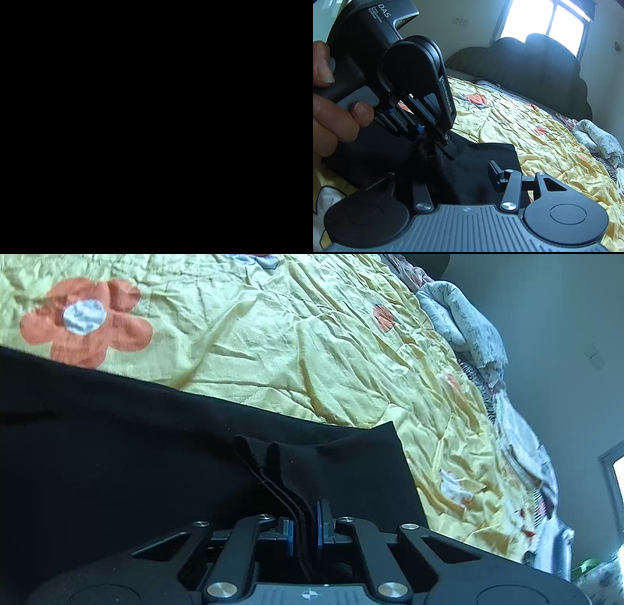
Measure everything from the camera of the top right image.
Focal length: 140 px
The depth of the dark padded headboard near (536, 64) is 53 inches.
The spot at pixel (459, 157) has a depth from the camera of 8 inches.
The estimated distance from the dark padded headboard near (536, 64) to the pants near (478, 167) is 60 inches.
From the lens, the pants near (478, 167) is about 8 inches away.
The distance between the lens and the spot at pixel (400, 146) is 7 inches.
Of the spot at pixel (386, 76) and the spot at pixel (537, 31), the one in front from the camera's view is the spot at pixel (386, 76).
